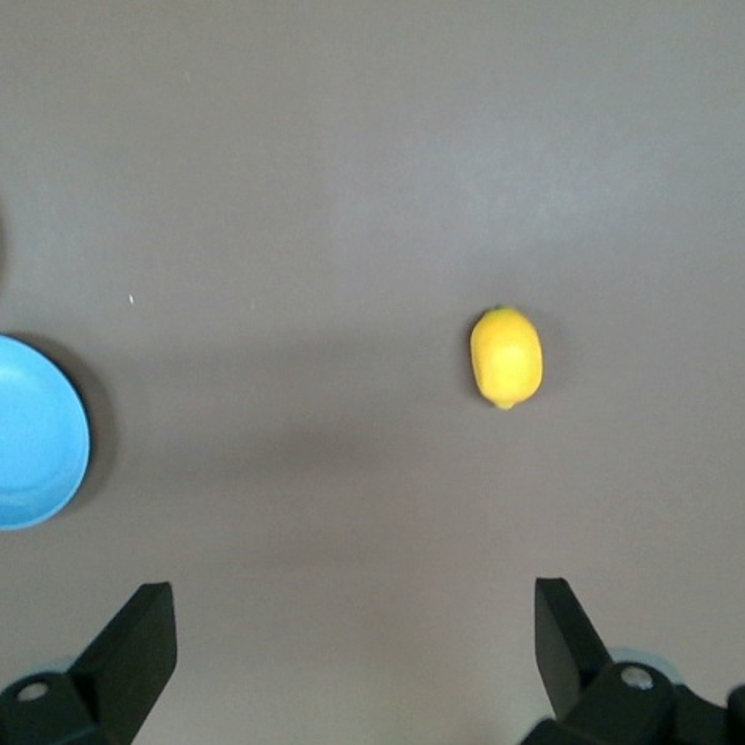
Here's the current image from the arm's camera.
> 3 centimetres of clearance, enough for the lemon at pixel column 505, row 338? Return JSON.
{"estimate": false}
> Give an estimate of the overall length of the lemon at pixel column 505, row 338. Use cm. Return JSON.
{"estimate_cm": 8.7}
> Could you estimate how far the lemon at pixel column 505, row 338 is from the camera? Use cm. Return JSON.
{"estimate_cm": 52.7}
